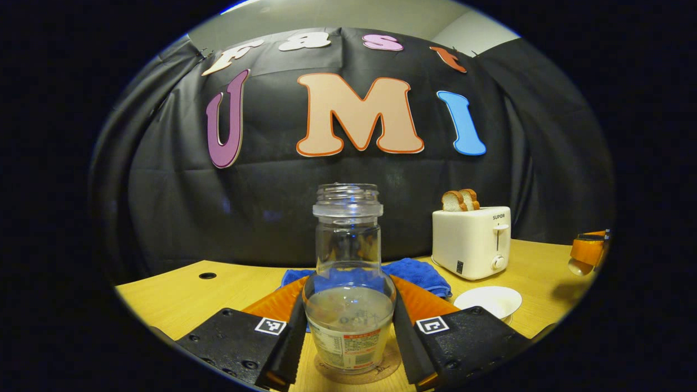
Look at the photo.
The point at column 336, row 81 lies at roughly 41.7 cm from the camera.
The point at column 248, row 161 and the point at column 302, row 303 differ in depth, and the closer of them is the point at column 302, row 303.
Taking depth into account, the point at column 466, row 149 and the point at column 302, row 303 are 60.8 cm apart.
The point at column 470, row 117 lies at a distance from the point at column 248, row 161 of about 74.4 cm.
